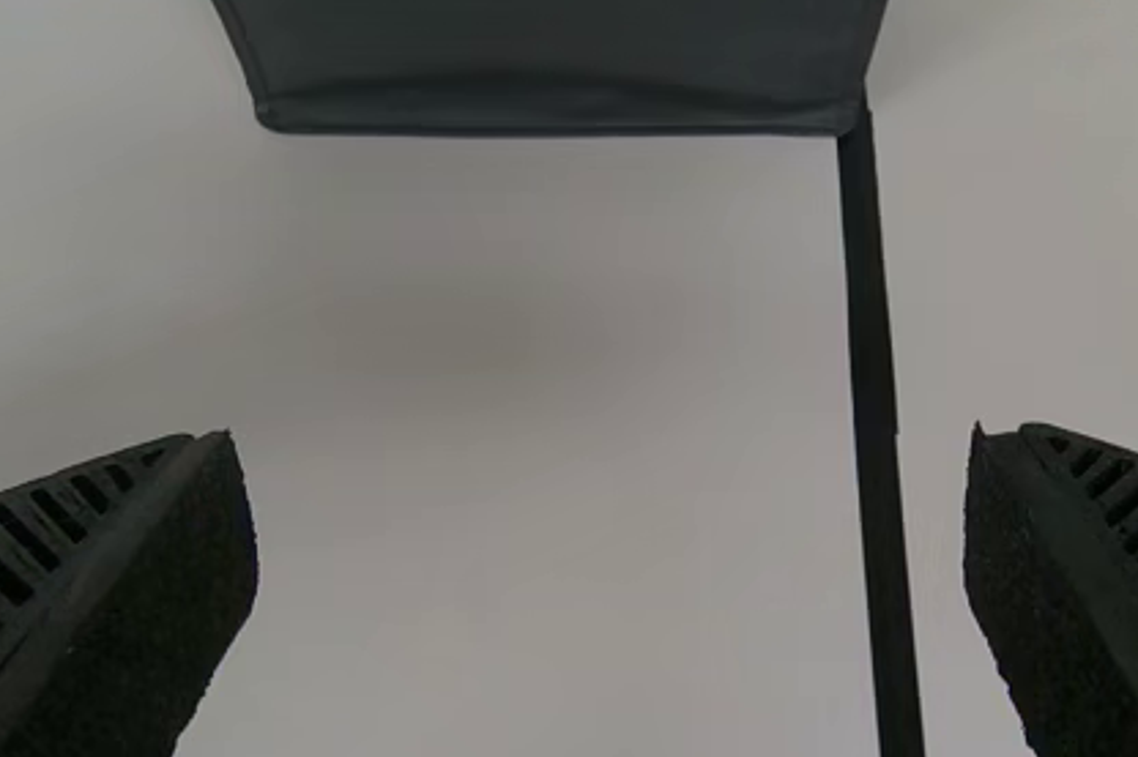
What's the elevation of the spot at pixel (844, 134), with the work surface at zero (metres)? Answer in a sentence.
Its height is 0.000 m.
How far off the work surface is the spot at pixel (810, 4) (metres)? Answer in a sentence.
It's 0.084 m up.
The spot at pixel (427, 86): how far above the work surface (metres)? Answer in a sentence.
It's 0.030 m up.
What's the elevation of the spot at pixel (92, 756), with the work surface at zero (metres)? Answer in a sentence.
Its height is 0.344 m.
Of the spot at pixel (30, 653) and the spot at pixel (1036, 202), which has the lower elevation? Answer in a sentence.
It's the spot at pixel (1036, 202).
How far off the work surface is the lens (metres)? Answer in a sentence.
It's 0.433 m up.
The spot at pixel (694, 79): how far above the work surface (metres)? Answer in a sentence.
Its height is 0.036 m.
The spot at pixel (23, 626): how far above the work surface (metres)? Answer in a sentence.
It's 0.350 m up.
